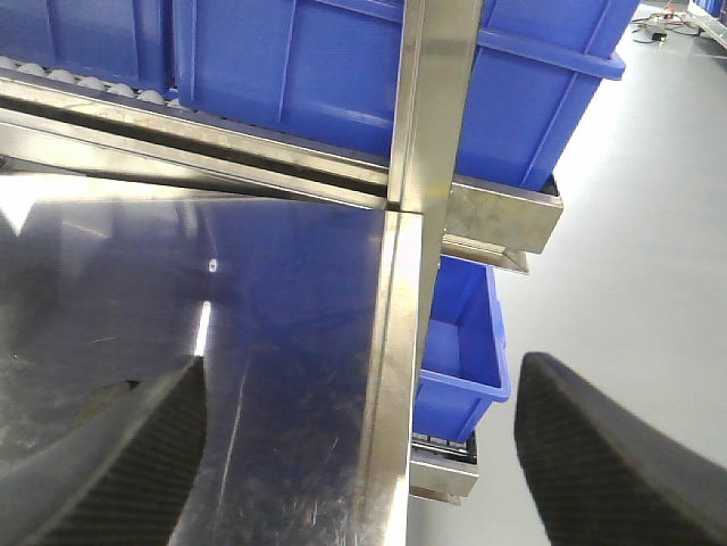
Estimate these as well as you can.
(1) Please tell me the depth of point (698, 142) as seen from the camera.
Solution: about 249.6 cm
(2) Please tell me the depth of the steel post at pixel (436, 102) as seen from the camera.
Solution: about 51.8 cm
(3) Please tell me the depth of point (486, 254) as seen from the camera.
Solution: about 69.9 cm
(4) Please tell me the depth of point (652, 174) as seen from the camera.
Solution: about 224.3 cm
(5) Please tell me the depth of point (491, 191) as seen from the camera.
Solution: about 62.9 cm
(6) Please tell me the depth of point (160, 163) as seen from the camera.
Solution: about 60.2 cm
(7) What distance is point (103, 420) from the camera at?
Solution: about 8.9 cm
